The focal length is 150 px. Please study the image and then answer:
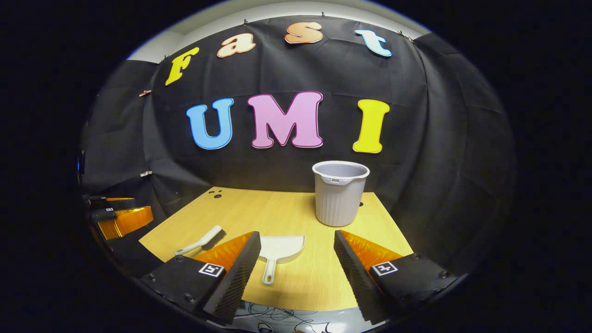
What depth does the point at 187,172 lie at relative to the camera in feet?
2.719

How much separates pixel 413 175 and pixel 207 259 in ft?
3.231

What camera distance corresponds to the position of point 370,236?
47.1cm

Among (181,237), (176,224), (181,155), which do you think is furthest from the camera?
(181,155)

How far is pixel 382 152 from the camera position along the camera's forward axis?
2.205ft

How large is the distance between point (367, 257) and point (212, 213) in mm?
742

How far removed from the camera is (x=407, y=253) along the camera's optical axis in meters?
0.331

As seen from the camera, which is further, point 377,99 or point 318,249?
point 377,99

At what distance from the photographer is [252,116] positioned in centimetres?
66.8

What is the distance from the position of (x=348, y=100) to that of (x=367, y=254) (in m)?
0.688

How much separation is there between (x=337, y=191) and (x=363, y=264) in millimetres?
416

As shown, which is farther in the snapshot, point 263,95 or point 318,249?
point 263,95

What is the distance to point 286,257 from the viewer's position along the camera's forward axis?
380mm

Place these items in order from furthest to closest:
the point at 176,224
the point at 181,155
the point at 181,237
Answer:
the point at 181,155, the point at 176,224, the point at 181,237

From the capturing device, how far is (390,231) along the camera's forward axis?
47.2 centimetres

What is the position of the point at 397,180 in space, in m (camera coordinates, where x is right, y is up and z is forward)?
(0.598, -0.070, 0.726)

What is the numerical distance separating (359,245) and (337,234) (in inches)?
1.17

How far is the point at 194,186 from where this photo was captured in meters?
0.853

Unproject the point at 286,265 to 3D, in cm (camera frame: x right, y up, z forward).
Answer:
(-3.4, -34.1, 37.6)

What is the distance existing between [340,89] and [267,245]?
79.1cm

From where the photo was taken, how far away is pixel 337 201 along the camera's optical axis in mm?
503

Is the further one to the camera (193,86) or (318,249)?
(193,86)

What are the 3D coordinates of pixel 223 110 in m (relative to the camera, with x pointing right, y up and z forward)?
(-0.385, 0.354, 0.650)
